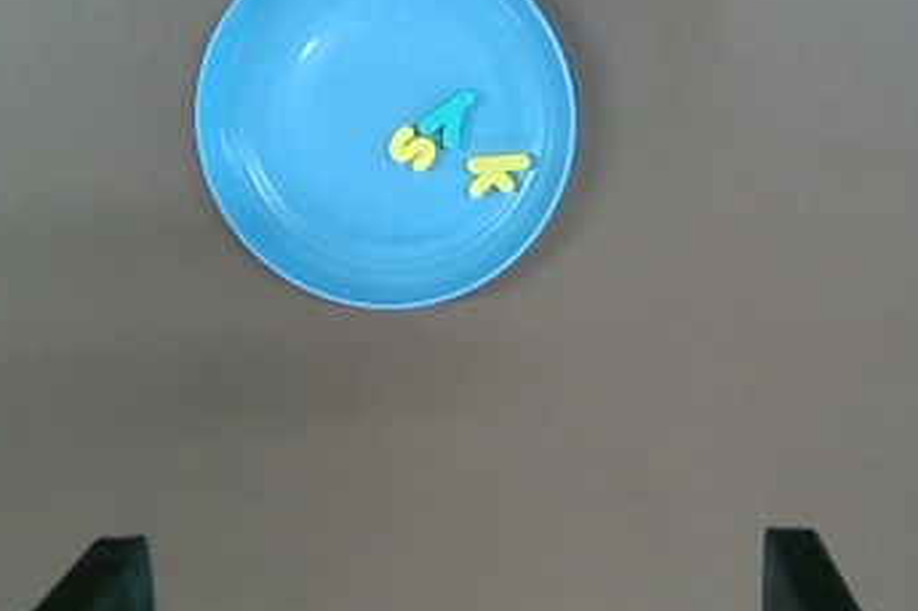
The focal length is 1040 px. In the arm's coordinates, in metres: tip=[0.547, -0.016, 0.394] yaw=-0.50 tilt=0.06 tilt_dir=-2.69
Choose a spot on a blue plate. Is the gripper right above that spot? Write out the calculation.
Blue plate: at (364, 28)
Spot straight below the gripper: (536, 176)
Offset right in the image ≈ -0.089 m
Offset up in the image ≈ 0.080 m
Image right, in the arm's axes = (cos(yaw), sin(yaw)) = (cos(-0.50), sin(-0.50)) = (0.878, -0.479)
Image up, in the arm's axes = (-sin(yaw), cos(yaw)) = (0.479, 0.878)
Move = offset right · image right + offset up · image up = -0.089 · (0.878, -0.479) + 0.080 · (0.479, 0.878) = (-0.040, 0.113) m
Target = tip + move = (0.547, -0.016) + (-0.040, 0.113) = (0.507, 0.097) m
Distance to move = √((-0.040)² + 0.113²) = 0.120 m
Lined up (within 0.02 m)? 0.120 ≥ 0.02, so no
